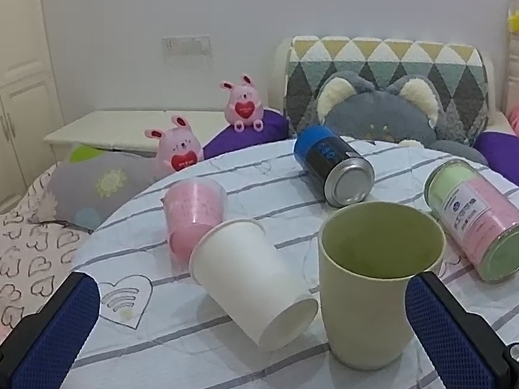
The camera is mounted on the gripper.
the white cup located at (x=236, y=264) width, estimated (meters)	0.06
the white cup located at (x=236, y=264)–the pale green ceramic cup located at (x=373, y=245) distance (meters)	0.10
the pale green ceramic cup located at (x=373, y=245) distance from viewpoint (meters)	0.24
